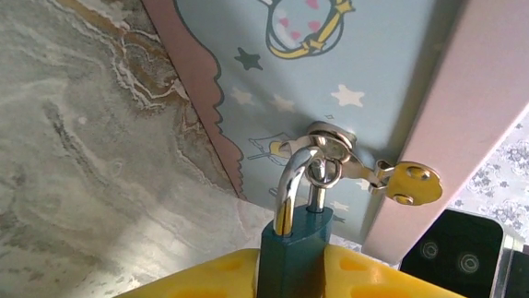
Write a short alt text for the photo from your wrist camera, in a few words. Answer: Padlock at the clasp of a pastel decorated box
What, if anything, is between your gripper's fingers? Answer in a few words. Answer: A dark teal padlock
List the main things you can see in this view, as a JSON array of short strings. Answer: ["padlock", "metal clasp", "pastel box with star pattern", "yellow gripper fingers", "marbled surface", "black smartphone", "floral-patterned surface"]
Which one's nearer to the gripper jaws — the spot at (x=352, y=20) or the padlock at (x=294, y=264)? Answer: Weighing the spot at (x=352, y=20) against the padlock at (x=294, y=264), the one closer to the hand is the padlock.
